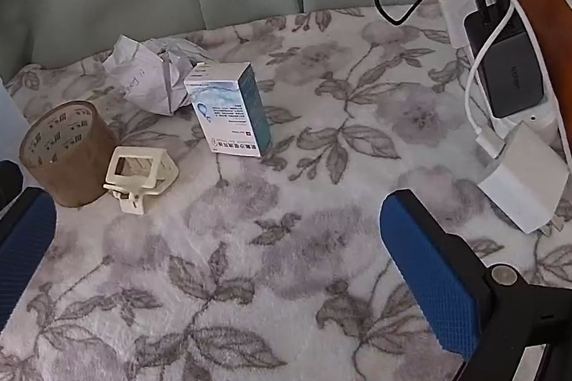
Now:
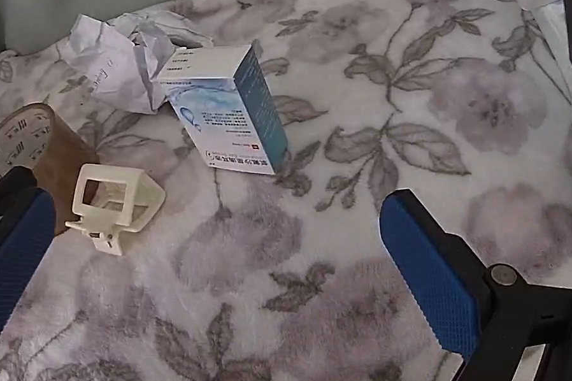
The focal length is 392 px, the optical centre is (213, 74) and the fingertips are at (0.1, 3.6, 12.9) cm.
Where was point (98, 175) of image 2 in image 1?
[129, 153]
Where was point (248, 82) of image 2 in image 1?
[247, 87]
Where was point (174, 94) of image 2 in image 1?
[195, 93]
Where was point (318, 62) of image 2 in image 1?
[296, 84]
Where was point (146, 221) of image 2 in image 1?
[164, 187]
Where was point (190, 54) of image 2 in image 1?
[207, 66]
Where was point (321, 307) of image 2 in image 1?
[291, 241]
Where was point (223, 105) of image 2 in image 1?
[229, 101]
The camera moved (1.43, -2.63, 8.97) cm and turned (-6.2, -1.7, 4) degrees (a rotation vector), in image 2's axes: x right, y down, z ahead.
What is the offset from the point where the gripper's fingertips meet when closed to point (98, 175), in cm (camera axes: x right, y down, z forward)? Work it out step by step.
In image 1: (129, 153)
Lens distortion: small
Without the rotation = (129, 153) rotated by (6.2, 1.7, -4) degrees = (146, 114)
Disparity in y = 114 - 175 = -61 px
Pixels from centre = 114 - 74 = 40 px
Depth = (focal length * move down - pixels from centre * move ahead) / disparity = (392 * (-2.63) - 40 * 8.97) / (-61) = (-1030.96 - 358.8) / (-61) = -1389.76 / (-61) = 22.8 cm
Right of the camera ≈ -7.1 cm
Down from the camera ≈ 6.2 cm
From the fingertips = (right, down, depth) - fingertips = (-7.1, 6.2, 22.8) - (0.1, 3.6, 12.9) = (-7.2, 2.6, 9.9) cm
Between the fingers? no
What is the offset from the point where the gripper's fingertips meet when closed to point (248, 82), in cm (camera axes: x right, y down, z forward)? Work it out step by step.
In image 1: (247, 87)
Lens distortion: small
Without the rotation = (247, 87) rotated by (6.2, 1.7, -4) degrees = (258, 42)
Disparity in y = 42 - 82 = -40 px
Pixels from centre = 42 - 74 = -32 px
Depth = (focal length * move down - pixels from centre * move ahead) / disparity = (392 * (-2.63) - (-32) * 8.97) / (-40) = (-1030.96 - (-287.04)) / (-40) = -743.92 / (-40) = 18.6 cm
Right of the camera = (x - centre x) * depth / focal length = (248 - 213) * 18.6 / 392 = 1.7 cm
Down from the camera = (y - centre y) * depth / focal length = (82 - 74) * 18.6 / 392 = 0.4 cm
From the fingertips = (right, down, depth) - fingertips = (1.7, 0.4, 18.6) - (0.1, 3.6, 12.9) = (1.6, -3.2, 5.7) cm
Between the fingers? no
